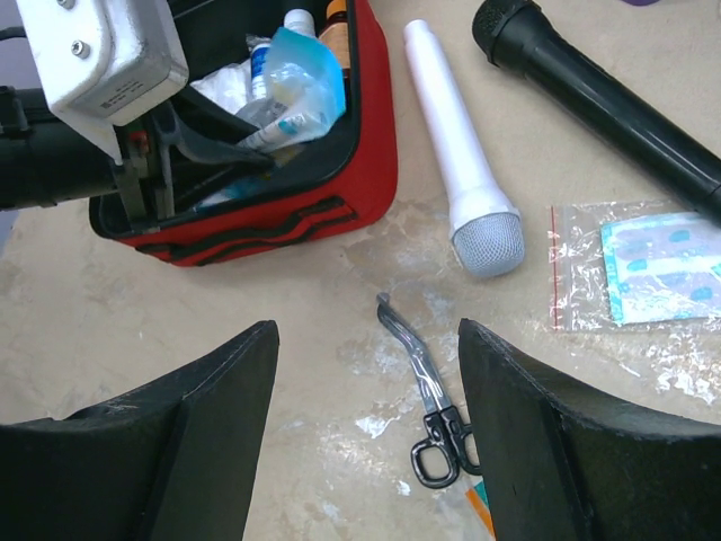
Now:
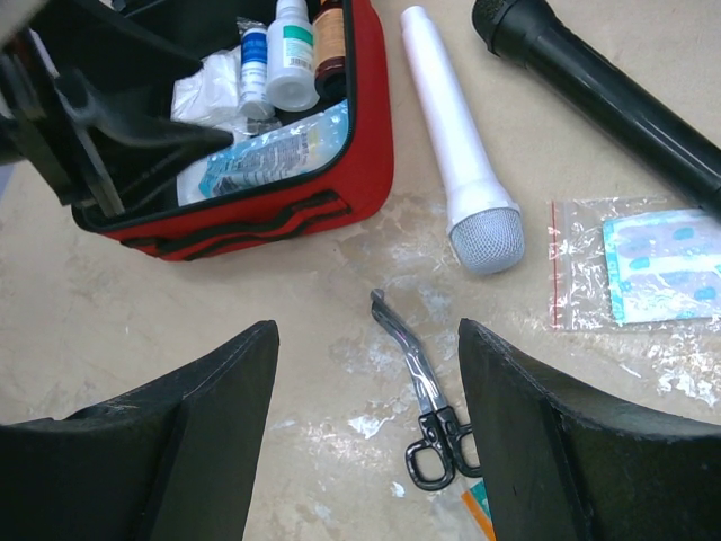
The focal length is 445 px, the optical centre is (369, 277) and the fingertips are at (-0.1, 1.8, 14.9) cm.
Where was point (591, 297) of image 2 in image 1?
[590, 299]
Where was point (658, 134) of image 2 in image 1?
[653, 141]
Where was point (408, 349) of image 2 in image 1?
[413, 351]
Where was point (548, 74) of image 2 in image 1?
[546, 84]
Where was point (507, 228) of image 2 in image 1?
[507, 232]
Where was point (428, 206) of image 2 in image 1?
[432, 213]
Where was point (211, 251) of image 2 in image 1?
[221, 257]
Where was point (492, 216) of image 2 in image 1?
[493, 221]
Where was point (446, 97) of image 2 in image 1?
[448, 107]
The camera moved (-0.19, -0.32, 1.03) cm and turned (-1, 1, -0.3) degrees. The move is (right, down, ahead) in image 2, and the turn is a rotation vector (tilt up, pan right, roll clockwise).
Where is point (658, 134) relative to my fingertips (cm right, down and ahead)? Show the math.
Same point in image 1: (653, 141)
Lens distortion: small
Corrected for the turn = (653, 141) rotated by (1, -1, 0.3) degrees = (644, 135)
Parallax in x = 644 - 658 = -14 px
Pixels from centre = 644 - 369 = 275 px
Depth = (focal length * move right - pixels from centre * move ahead) / parallax = (445 * (-0.19) - 275 * 1.03) / (-14) = (-84.55 - 283.25) / (-14) = -367.8 / (-14) = 26.3 cm
Right of the camera ≈ 17.4 cm
Down from the camera ≈ -8.6 cm
From the fingertips = (right, down, depth) - fingertips = (17.4, -8.6, 26.3) - (-0.1, 1.8, 14.9) = (17.5, -10.4, 11.4) cm
Between the fingers? no
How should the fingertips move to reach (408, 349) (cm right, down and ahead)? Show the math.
Same point in image 1: (413, 351)
Lens distortion: small
Corrected for the turn = (413, 351) rotated by (1, -1, 0.3) degrees = (405, 343)
Parallax in y = 343 - 349 = -6 px, too small to triangulate
Depth by eye ≈ 31.8 cm
Right of the camera = (x - centre x) * depth / focal length = (408 - 369) * 31.8 / 445 = 2.8 cm
Down from the camera = (y - centre y) * depth / focal length = (349 - 277) * 31.8 / 445 = 5.1 cm
From the fingertips = (right, down, depth) - fingertips = (2.8, 5.1, 31.8) - (-0.1, 1.8, 14.9) = (2.9, 3.3, 16.9) cm
Between the fingers? no
